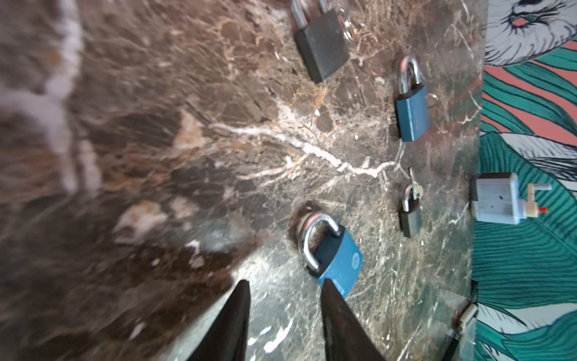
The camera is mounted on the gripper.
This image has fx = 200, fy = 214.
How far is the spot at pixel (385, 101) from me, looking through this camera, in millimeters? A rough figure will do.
183mm
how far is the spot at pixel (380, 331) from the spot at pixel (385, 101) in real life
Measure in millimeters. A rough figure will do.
211mm
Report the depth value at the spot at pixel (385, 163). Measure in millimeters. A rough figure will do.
190mm
